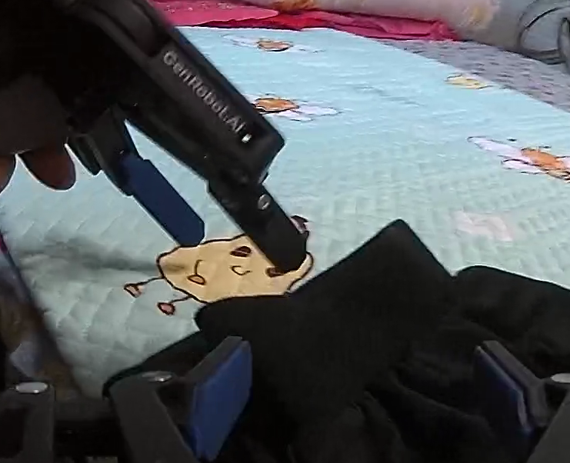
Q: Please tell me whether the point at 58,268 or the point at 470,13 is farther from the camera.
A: The point at 470,13 sits farther back.
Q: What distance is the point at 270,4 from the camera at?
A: It's 1.25 meters away.
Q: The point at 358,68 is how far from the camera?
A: It's about 0.99 meters away.
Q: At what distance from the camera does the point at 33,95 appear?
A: Approximately 0.18 meters.
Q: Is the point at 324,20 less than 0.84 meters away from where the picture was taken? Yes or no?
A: No
